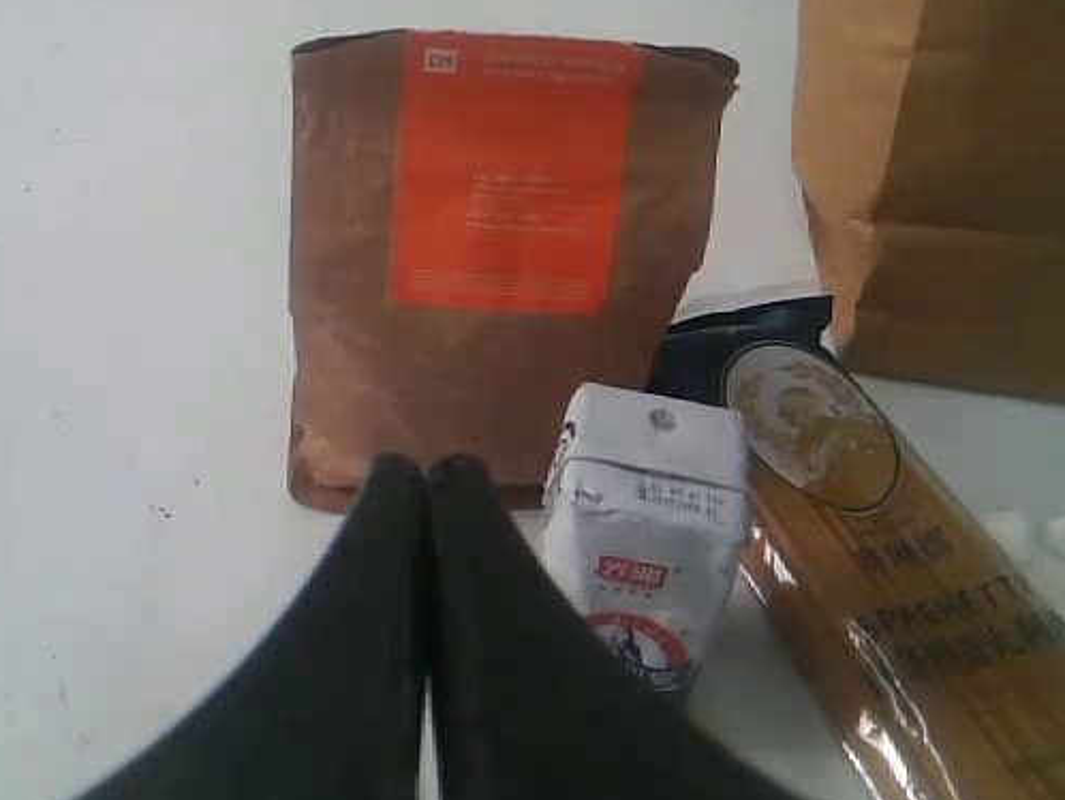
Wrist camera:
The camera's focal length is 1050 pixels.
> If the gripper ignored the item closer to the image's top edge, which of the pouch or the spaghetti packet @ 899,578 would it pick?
the spaghetti packet
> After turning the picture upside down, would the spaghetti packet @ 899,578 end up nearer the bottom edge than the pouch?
no
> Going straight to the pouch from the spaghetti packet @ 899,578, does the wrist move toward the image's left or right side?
left
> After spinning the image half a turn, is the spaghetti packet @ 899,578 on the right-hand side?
no
